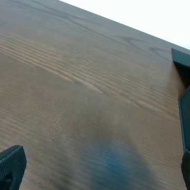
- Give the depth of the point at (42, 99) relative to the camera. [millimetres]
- about 284 millimetres
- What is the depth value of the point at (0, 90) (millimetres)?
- about 277 millimetres
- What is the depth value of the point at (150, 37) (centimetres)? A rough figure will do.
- about 55 centimetres
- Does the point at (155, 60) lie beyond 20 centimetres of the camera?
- yes
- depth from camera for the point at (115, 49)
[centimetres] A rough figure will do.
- about 44 centimetres
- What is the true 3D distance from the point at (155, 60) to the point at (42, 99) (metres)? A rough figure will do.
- about 0.32 metres
